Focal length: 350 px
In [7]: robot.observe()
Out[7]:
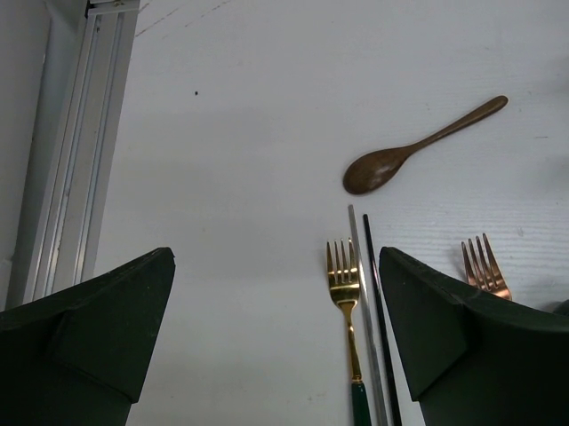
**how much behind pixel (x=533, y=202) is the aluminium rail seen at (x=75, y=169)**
8.9cm

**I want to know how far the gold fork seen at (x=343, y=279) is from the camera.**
28.3cm

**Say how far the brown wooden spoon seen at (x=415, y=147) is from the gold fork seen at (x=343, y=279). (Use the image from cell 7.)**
13.2cm

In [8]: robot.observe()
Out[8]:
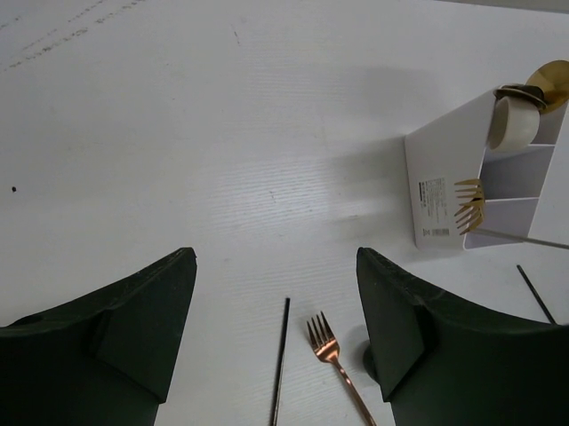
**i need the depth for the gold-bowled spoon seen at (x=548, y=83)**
28.0cm

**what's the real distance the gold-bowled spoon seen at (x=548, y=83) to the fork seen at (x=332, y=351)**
30.9cm

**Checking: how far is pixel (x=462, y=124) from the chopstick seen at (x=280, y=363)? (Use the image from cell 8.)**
29.5cm

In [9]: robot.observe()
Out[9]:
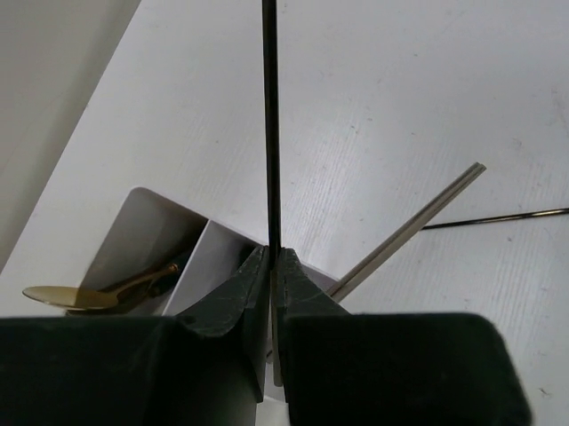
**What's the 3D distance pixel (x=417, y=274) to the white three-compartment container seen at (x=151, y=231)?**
22.7cm

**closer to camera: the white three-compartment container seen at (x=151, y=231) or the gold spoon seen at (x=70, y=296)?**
The gold spoon

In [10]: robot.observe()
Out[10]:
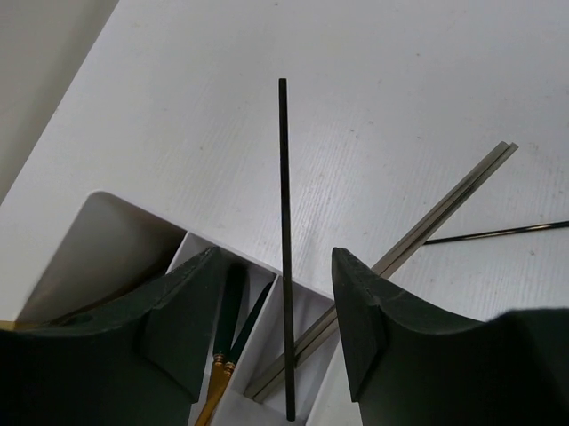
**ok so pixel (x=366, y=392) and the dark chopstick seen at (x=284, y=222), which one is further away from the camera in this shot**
The dark chopstick seen at (x=284, y=222)

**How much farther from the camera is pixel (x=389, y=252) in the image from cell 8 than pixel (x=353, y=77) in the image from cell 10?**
7.5cm

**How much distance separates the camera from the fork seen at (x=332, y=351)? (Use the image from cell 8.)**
36.1cm

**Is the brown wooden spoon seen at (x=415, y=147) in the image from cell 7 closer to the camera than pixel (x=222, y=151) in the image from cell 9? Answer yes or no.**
Yes

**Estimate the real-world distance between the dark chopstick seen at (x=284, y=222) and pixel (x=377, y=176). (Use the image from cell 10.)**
9.0cm

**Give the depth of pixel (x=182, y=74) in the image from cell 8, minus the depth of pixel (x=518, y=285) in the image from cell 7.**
7.5cm

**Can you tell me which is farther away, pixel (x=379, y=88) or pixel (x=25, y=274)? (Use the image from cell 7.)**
Pixel (x=25, y=274)

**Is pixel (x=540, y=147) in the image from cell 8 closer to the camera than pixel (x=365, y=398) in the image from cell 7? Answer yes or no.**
No

